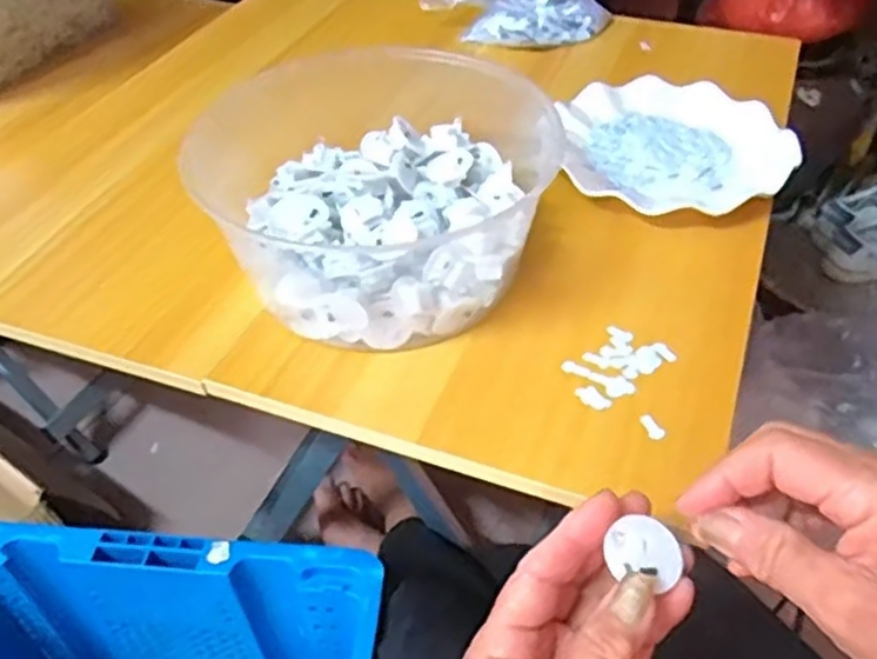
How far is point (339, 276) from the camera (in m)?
0.512
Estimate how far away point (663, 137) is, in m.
0.621
